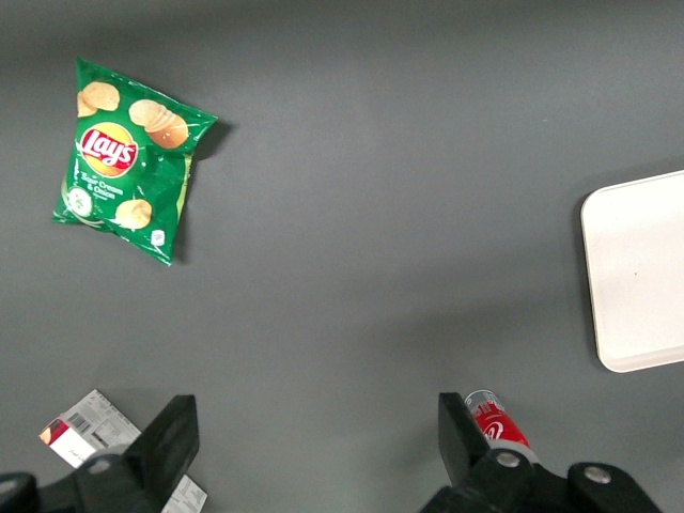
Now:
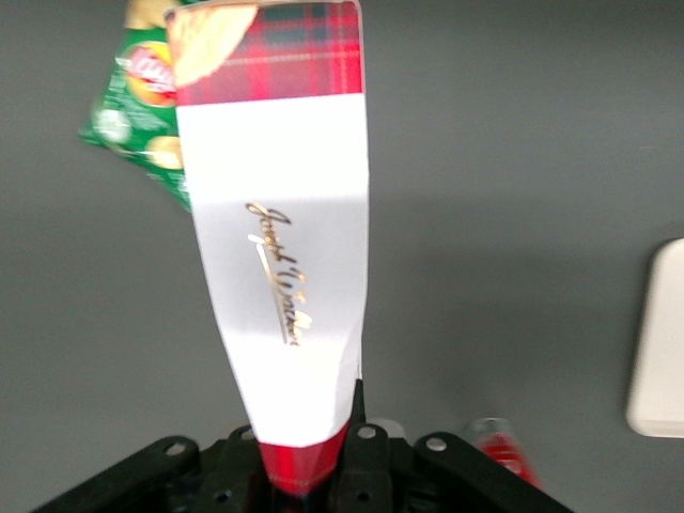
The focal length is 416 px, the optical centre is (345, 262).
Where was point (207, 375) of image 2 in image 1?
hidden
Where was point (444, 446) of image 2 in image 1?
on the gripper
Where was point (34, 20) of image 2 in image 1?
out of view
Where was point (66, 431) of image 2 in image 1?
hidden
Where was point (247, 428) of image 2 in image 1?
on the gripper
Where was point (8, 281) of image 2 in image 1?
out of view
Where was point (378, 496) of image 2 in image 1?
on the gripper
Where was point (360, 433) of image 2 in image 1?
on the gripper
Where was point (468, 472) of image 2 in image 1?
on the gripper
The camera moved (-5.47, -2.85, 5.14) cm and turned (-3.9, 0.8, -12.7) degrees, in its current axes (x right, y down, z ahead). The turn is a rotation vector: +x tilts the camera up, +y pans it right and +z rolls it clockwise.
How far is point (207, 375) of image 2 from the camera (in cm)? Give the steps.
Same point in image 1: hidden, so can't triangulate
Depth ≈ 52.9 cm
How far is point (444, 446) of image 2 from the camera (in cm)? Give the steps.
Same point in image 1: it moves with the camera, so can't triangulate
Depth ≈ 10.6 cm
